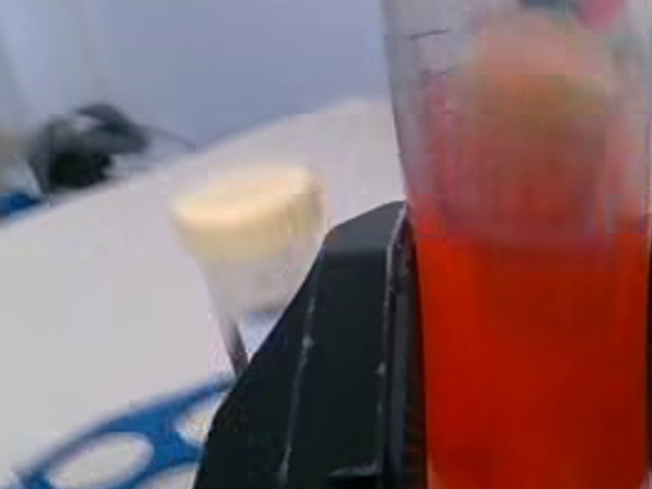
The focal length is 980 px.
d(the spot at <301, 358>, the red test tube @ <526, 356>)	2.3cm.
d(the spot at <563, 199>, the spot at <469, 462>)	2.7cm.
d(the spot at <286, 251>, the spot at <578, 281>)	15.3cm.
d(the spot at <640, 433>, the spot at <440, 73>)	4.0cm.
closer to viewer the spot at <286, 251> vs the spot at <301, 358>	The spot at <301, 358>.
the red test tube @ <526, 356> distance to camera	8.7cm.
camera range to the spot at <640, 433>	9.3cm.
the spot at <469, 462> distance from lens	9.2cm.
